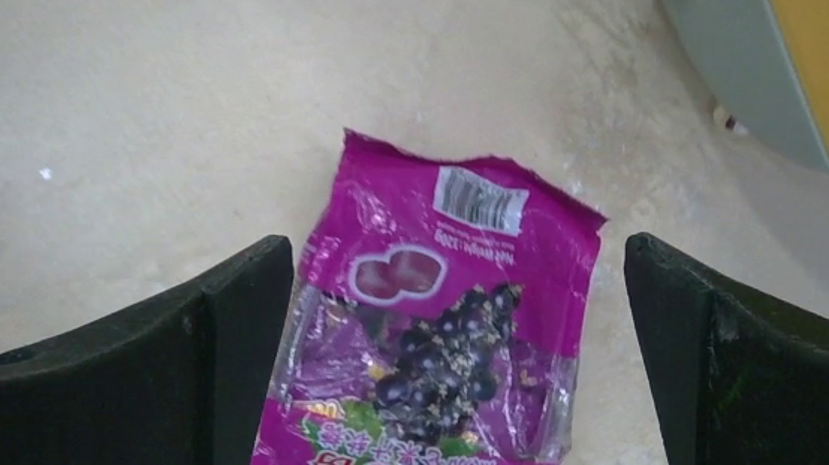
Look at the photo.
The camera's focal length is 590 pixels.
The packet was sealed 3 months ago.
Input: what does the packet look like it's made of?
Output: It looks like thin, shiny plastic film.
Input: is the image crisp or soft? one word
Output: Soft
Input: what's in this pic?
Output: A crumpled purple snack packet with dark berries printed on it lies on a pale surface between two black gripper fingers.
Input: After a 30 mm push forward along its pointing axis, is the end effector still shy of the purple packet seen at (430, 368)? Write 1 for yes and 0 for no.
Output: 0
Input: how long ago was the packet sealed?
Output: The packet was sealed 3 months ago.
